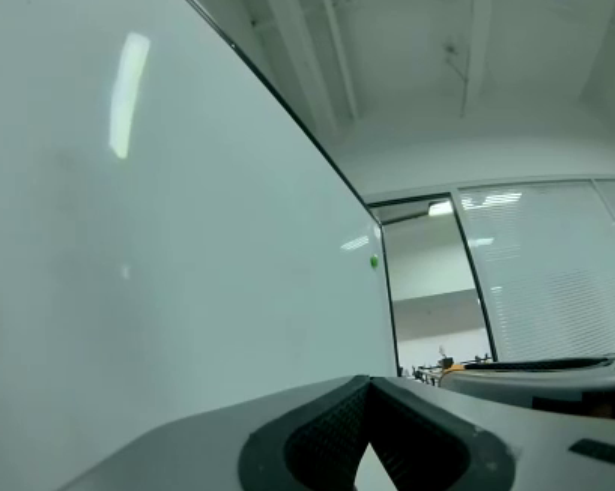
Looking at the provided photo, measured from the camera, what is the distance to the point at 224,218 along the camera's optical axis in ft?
0.705

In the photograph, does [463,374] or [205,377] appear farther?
[205,377]

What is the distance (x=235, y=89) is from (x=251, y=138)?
0.073 m

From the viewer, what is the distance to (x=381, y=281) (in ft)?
1.728

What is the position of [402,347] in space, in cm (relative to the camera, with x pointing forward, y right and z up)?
(288.1, 132.8, -149.8)

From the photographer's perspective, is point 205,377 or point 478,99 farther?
point 478,99

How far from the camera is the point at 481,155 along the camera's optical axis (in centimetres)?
134.1

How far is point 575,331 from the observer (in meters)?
0.631

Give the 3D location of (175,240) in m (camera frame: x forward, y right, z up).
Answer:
(0.170, -0.101, 0.005)

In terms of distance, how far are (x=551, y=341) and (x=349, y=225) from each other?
1.302 meters

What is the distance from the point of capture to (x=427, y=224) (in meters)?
3.027

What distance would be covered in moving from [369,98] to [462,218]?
150.6cm

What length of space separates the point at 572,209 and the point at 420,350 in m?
2.622

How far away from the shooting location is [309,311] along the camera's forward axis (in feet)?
0.902

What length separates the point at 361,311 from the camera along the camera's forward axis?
15.53 inches

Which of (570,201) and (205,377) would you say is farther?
(570,201)

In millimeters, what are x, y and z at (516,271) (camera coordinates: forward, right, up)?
(921, 1155, -124)

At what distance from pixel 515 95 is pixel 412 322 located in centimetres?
315.9

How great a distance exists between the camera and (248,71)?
0.301 meters

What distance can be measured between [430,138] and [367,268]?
1.663 m

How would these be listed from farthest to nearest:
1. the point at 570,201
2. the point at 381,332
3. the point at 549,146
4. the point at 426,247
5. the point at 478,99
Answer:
the point at 426,247, the point at 478,99, the point at 549,146, the point at 570,201, the point at 381,332

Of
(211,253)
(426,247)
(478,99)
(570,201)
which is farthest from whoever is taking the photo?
(426,247)

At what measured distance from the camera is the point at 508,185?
113.3 centimetres
